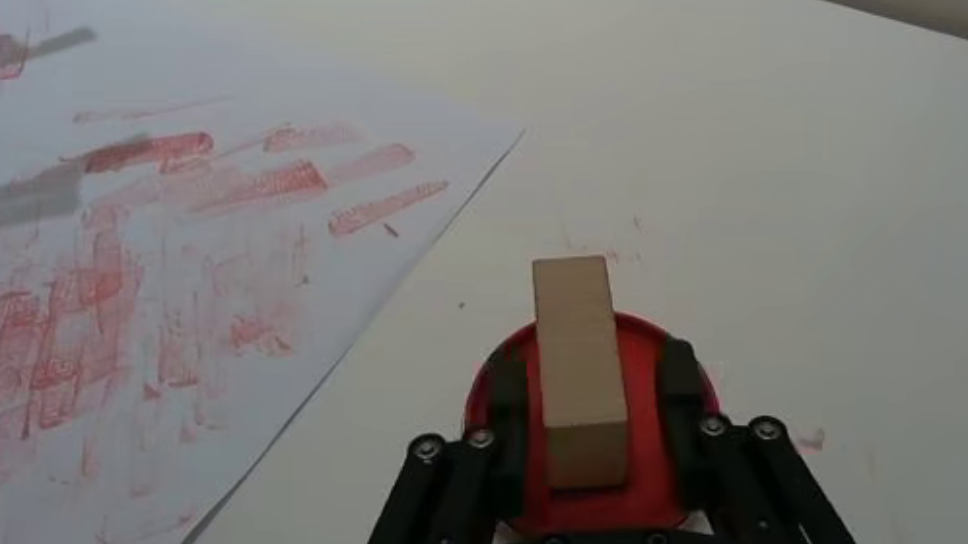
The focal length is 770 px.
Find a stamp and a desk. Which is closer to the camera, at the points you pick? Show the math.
Stamp: at (580, 368), depth ≈ 15.5 cm
Desk: at (887, 214), depth ≈ 25.5 cm
Comparison: 15.5 < 25.5
Answer: stamp
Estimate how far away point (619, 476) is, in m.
0.153
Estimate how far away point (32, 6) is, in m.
0.327
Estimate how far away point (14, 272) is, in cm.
22.8
